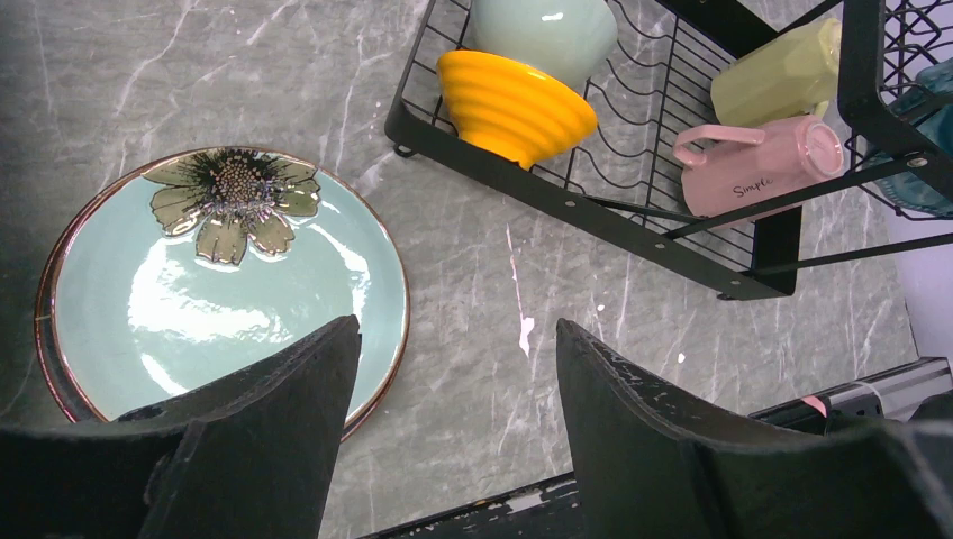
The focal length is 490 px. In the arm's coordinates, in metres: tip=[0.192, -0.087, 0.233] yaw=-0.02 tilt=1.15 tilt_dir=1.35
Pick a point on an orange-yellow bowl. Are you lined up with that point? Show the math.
Orange-yellow bowl: pixel (520, 115)
Going straight down, the gripper lands at: (338, 355)
Offset right in the picture: about 0.089 m
Offset up in the picture: about 0.156 m
Picture right, in the arm's axes = (cos(yaw), sin(yaw)) = (cos(-0.02), sin(-0.02)) = (1.000, -0.020)
Picture up, in the arm's axes = (-sin(yaw), cos(yaw)) = (0.020, 1.000)
Move = offset right * picture right + offset up * picture up = 0.089 * (1.000, -0.020) + 0.156 * (0.020, 1.000) = (0.092, 0.154) m
Target = tip + move = (0.192, -0.087) + (0.092, 0.154) = (0.284, 0.067) m
Length of the move = sqrt(0.092^2 + 0.154^2) = 0.179 m
Lined up (within 0.02 m)? 0.179 >= 0.02, so no
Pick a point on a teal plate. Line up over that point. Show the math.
Teal plate: pixel (200, 272)
Going straight down, the gripper lands at: (338, 355)
Offset right in the picture: about -0.092 m
Offset up in the picture: about 0.048 m
Picture right, in the arm's axes = (cos(yaw), sin(yaw)) = (cos(-0.02), sin(-0.02)) = (1.000, -0.020)
Picture up, in the arm's axes = (-sin(yaw), cos(yaw)) = (0.020, 1.000)
Move = offset right * picture right + offset up * picture up = -0.092 * (1.000, -0.020) + 0.048 * (0.020, 1.000) = (-0.091, 0.050) m
Target = tip + move = (0.192, -0.087) + (-0.091, 0.050) = (0.101, -0.037) m
Length of the move = sqrt((-0.091)^2 + 0.050^2) = 0.104 m
Lined up to begin with (within 0.02 m)? 0.104 >= 0.02, so no
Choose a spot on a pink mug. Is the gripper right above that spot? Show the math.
Pink mug: pixel (769, 160)
Going straight down, the gripper lands at: (338, 355)
Offset right in the picture: about 0.321 m
Offset up in the picture: about 0.167 m
Picture right, in the arm's axes = (cos(yaw), sin(yaw)) = (cos(-0.02), sin(-0.02)) = (1.000, -0.020)
Picture up, in the arm's axes = (-sin(yaw), cos(yaw)) = (0.020, 1.000)
Move = offset right * picture right + offset up * picture up = 0.321 * (1.000, -0.020) + 0.167 * (0.020, 1.000) = (0.324, 0.161) m
Target = tip + move = (0.192, -0.087) + (0.324, 0.161) = (0.516, 0.074) m
Length of the move = sqrt(0.324^2 + 0.161^2) = 0.362 m
Lined up (within 0.02 m)? 0.362 >= 0.02, so no
